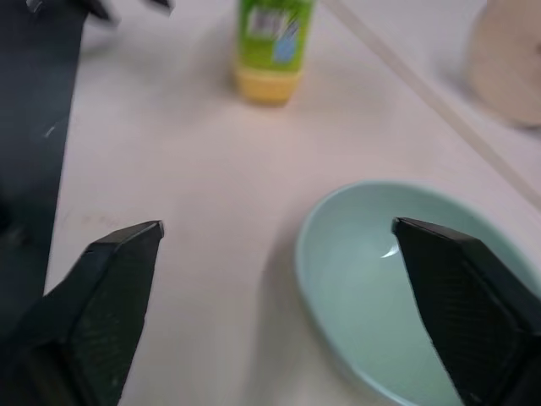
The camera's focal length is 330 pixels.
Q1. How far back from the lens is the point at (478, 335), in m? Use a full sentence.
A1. The point at (478, 335) has a depth from the camera of 0.065 m.

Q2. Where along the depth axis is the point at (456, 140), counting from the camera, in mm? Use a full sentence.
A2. The point at (456, 140) sits 324 mm from the camera.

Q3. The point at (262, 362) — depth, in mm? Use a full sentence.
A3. Seen from the camera, the point at (262, 362) lies at a depth of 178 mm.

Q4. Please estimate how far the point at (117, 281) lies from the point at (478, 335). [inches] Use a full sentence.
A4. Measured in 3D, the distance from the point at (117, 281) to the point at (478, 335) is 2.9 in.

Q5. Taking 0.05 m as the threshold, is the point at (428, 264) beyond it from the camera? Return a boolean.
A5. true

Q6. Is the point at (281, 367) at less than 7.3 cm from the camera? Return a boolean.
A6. false

